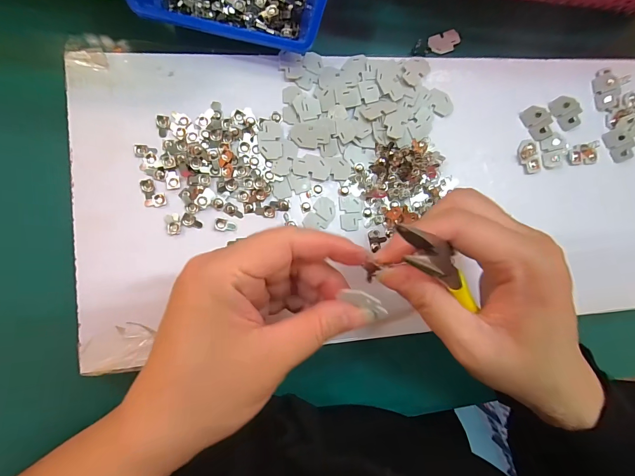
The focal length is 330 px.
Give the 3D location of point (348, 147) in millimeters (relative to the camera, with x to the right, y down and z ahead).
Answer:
(23, -65, 238)

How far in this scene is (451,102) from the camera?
252 mm

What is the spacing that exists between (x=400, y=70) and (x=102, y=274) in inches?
9.81

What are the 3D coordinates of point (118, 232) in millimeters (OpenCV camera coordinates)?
(-129, -4, 215)

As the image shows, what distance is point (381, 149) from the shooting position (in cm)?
24.0

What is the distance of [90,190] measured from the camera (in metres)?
0.21

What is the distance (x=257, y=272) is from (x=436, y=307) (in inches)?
3.46

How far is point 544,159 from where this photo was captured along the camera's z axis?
0.855 ft

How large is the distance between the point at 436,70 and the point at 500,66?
0.05 metres

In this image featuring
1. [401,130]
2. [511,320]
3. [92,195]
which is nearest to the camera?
[511,320]

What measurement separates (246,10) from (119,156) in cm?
13.5

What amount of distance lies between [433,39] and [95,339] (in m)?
0.34

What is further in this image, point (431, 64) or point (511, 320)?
point (431, 64)

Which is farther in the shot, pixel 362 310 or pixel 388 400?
pixel 388 400

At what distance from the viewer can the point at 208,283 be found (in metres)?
0.14

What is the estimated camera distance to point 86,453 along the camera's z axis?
0.485 feet

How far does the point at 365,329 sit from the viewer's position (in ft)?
0.79

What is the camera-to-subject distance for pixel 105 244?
0.21 m

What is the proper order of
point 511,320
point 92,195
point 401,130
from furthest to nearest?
point 401,130, point 92,195, point 511,320

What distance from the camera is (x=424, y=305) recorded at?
16.4 centimetres

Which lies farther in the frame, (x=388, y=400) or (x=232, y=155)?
(x=388, y=400)

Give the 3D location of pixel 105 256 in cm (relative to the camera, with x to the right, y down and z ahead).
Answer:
(-13.6, 1.2, 21.4)

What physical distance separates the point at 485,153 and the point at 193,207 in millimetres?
222
